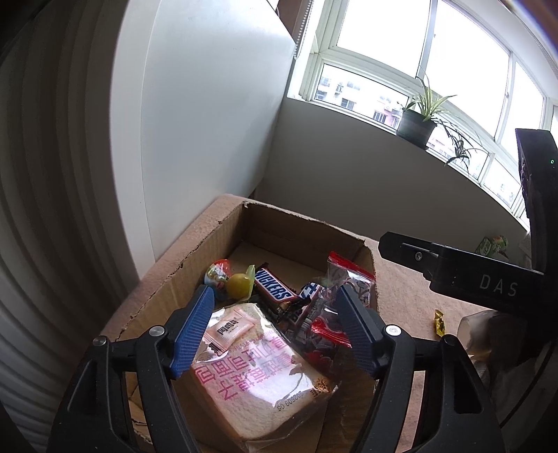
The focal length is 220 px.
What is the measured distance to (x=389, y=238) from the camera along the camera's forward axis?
0.127 meters

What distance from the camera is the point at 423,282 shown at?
0.993 feet

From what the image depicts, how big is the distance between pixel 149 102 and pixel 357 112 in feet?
4.744

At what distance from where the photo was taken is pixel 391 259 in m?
0.122

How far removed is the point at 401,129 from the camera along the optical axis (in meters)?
0.622

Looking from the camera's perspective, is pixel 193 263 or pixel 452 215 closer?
pixel 193 263

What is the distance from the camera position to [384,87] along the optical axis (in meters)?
1.056

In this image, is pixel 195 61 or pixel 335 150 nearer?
pixel 195 61

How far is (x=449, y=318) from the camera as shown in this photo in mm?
243

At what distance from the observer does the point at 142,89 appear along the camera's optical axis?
11.9 centimetres

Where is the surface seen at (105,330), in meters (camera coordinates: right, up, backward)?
(-0.164, -0.097, -0.143)

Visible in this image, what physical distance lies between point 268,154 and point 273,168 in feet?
0.188

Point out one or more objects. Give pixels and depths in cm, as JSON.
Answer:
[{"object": "small sachet", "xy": [228, 329], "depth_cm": 14.4}, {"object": "toy egg", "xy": [218, 275], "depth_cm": 20.4}, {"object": "yellow-green candy", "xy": [239, 286], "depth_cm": 18.9}, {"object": "small yellow candy", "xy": [440, 322], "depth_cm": 22.3}, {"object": "open cardboard box", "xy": [195, 258], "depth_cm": 17.9}, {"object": "bagged bread slice", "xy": [258, 376], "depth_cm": 11.5}]

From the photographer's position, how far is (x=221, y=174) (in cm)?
37.6

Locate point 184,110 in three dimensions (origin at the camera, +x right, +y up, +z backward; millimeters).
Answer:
(-98, 132, -193)

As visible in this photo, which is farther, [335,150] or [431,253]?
[335,150]

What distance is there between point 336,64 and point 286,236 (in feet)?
4.529

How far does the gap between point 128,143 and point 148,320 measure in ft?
0.443
